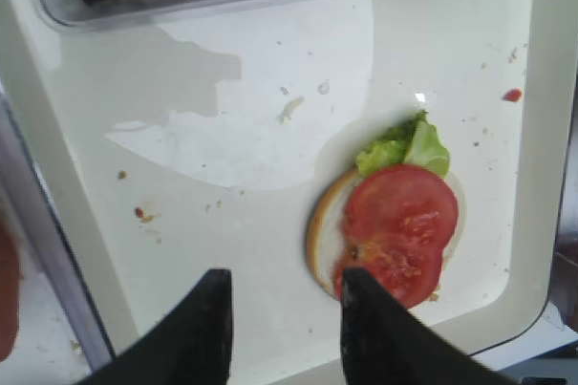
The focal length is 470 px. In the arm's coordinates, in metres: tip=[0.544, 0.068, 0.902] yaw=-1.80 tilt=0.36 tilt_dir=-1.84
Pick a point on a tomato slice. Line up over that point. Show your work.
Tomato slice: at (401, 212)
Where the gripper would land: (199, 168)
Offset right in the image ≈ 0.092 m
Offset up in the image ≈ -0.024 m
Image right, in the arm's axes = (cos(yaw), sin(yaw)) = (cos(-1.80), sin(-1.80)) = (-0.227, -0.974)
Image up, in the arm's axes = (-sin(yaw), cos(yaw)) = (0.974, -0.227)
Move = offset right * image right + offset up * image up = 0.092 * (-0.227, -0.974) + (-0.024) * (0.974, -0.227) = (-0.044, -0.084) m
New position = tip + move = (0.544, 0.068) + (-0.044, -0.084) = (0.500, -0.016) m
Distance to move = sqrt((-0.044)^2 + (-0.084)^2) = 0.095 m
Lined up already (within 0.02 m)? 0.095 >= 0.02, so no
